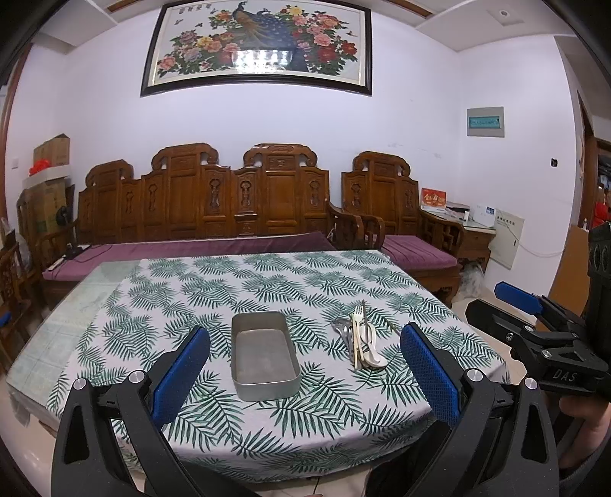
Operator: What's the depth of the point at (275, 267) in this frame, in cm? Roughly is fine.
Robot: approximately 89 centimetres
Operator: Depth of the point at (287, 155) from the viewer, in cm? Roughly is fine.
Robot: approximately 156 centimetres
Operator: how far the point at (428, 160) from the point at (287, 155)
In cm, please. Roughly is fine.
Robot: approximately 127 centimetres
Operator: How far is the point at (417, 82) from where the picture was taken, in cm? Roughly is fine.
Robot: approximately 148 centimetres
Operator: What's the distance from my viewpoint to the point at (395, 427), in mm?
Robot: approximately 328 millimetres
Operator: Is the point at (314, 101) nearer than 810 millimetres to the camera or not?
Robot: no
